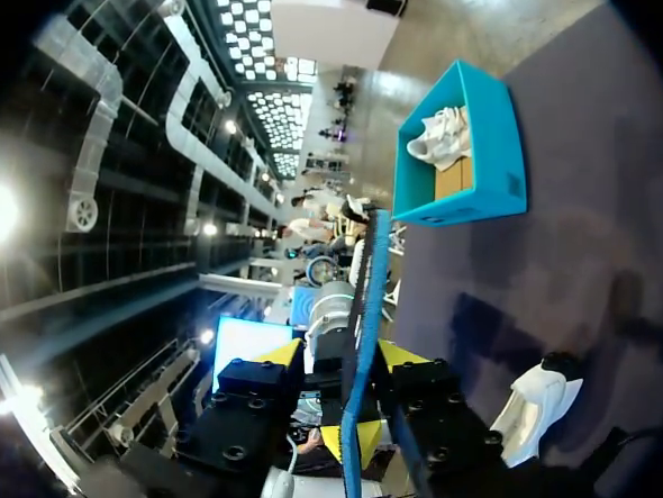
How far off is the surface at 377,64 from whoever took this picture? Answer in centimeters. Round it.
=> 445 centimeters
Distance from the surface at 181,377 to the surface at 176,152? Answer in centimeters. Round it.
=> 601 centimeters
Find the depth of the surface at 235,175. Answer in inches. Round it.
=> 275 inches
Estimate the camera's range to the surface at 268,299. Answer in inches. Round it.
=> 256 inches
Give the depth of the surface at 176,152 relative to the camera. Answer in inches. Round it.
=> 182 inches
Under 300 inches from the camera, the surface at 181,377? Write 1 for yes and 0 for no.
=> 1
